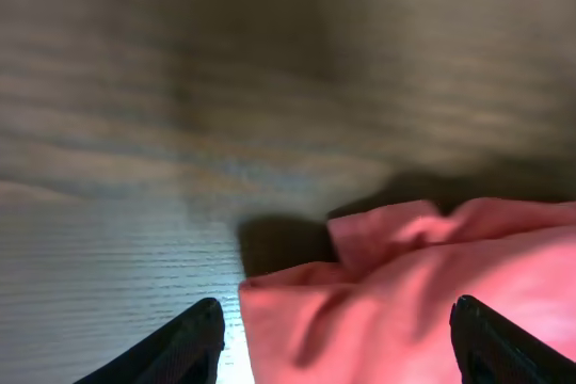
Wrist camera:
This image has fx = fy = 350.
how far till the fingertips are even with the wrinkled cloth @ [569, 271]

~6.7 centimetres

Operator question: is the wrinkled cloth @ [569, 271] on the right of the gripper?

Yes

